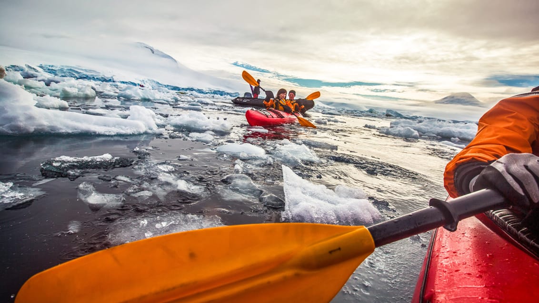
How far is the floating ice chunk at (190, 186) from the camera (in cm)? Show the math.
Opposite edges: (176, 182), (204, 192)
Real size ≈ 32.1 cm
Size in pixels = √((204 - 176)² + (192 - 182)²) = 30 px
Focal length ≈ 240 px
Depth = focal length × real size / size in pixels = 240 × 32.1 / 30 = 256.8 cm
